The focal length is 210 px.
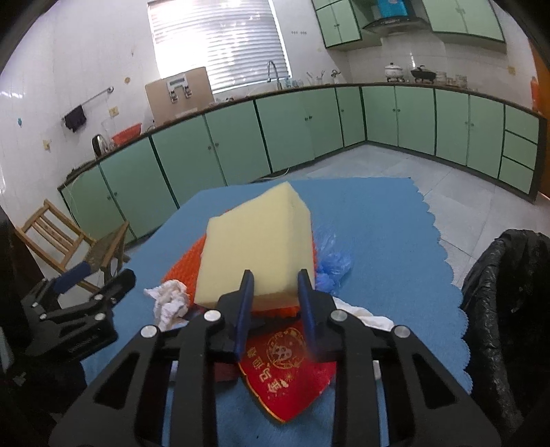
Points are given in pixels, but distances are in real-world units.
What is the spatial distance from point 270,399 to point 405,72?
2.855m

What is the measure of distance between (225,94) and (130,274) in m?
2.140

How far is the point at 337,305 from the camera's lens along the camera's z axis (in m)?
0.167

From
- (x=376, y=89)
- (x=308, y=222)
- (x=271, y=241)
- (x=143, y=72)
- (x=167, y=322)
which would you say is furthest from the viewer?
(x=376, y=89)

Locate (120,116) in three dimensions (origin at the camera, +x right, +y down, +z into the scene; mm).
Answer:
(-1427, -992, 1336)

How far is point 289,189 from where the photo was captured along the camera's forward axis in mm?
147

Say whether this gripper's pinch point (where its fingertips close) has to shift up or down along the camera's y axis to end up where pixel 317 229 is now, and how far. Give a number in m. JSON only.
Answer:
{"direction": "up", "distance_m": 0.029}

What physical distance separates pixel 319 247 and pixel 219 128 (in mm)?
1469

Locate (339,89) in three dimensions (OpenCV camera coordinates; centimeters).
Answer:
(66.0, -139.9, 178.7)

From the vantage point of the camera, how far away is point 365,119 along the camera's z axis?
208.8 cm

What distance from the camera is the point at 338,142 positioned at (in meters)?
2.048

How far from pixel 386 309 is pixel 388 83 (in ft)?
7.579

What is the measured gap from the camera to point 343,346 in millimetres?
61

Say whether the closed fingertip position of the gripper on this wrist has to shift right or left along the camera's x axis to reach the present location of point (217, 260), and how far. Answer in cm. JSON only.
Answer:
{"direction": "left", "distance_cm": 4.4}

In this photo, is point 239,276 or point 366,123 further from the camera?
point 366,123

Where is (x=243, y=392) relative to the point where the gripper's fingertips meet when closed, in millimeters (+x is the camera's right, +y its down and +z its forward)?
(-31, 117, 17)

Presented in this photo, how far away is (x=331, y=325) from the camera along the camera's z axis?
0.072m

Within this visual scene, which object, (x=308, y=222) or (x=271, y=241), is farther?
(x=308, y=222)

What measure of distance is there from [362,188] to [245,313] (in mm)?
393

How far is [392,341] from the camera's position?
6.1cm

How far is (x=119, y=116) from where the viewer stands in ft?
4.362

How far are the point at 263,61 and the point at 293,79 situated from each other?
0.423 m

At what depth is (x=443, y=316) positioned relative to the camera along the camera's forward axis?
153mm

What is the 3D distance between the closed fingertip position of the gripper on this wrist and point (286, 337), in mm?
61

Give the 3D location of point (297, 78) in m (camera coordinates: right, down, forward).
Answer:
(0.253, -1.710, 2.022)

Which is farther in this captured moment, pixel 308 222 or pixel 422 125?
pixel 422 125

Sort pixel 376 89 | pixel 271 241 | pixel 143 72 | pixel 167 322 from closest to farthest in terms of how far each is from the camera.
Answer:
1. pixel 271 241
2. pixel 167 322
3. pixel 143 72
4. pixel 376 89
